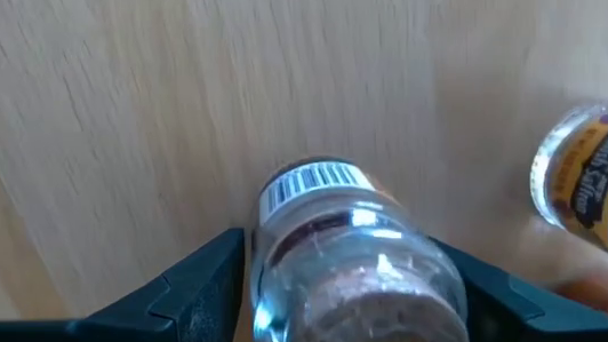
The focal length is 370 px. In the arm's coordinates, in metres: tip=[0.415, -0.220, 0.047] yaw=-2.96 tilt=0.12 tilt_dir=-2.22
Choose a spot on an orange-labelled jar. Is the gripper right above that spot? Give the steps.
Orange-labelled jar: pixel (593, 190)
Going straight down, the gripper lands at: (324, 242)
Gap right in the image ≈ 0.065 m
Gap up in the image ≈ 0.020 m
Image right, in the arm's axes = (cos(yaw), sin(yaw)) = (cos(-2.96), sin(-2.96)) = (-0.984, -0.181)
Image up, in the arm's axes = (-sin(yaw), cos(yaw)) = (0.181, -0.984)
Move = gap right * image right + gap up * image up = 0.065 * (-0.984, -0.181) + 0.020 * (0.181, -0.984) = (-0.060, -0.031) m
Goal = tip + move = (0.415, -0.220) + (-0.060, -0.031) = (0.355, -0.251) m
Length of the move = sqrt((-0.060)^2 + (-0.031)^2) = 0.068 m
Lined up (within 0.02 m)? 0.068 >= 0.02, so no
